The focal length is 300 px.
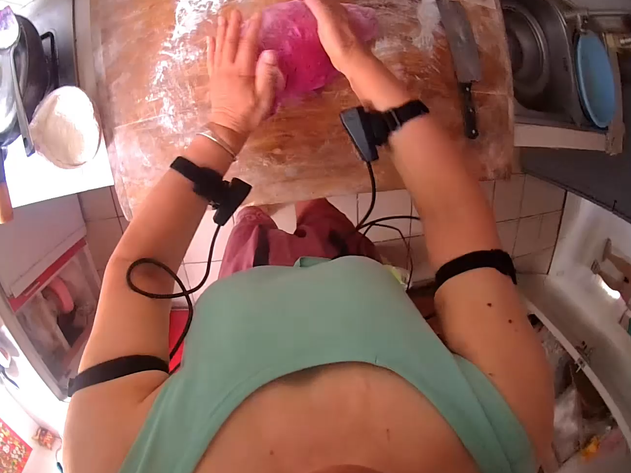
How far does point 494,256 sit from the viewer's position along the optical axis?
0.920 feet

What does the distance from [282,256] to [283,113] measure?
23.9 centimetres

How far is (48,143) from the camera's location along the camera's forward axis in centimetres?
38.1

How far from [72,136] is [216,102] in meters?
0.31

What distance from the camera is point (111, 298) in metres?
0.26

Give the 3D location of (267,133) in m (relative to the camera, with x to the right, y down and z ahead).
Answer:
(-0.078, -0.174, 0.479)

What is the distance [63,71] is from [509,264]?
82.0 cm

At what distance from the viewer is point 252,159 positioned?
19.49 inches

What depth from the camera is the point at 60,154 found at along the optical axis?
40.1cm

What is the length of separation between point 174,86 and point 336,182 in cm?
33.5

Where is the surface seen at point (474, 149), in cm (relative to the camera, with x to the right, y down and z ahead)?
(35.1, -17.6, 56.2)

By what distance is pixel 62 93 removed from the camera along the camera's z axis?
1.148 ft

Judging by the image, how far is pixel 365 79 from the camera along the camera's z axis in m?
0.33

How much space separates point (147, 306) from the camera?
28.2cm

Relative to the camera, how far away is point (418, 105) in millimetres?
328

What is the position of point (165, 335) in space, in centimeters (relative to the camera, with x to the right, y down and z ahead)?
(-16.0, 11.2, 28.5)

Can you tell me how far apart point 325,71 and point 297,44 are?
3.08 inches

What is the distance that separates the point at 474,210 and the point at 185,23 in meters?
0.52
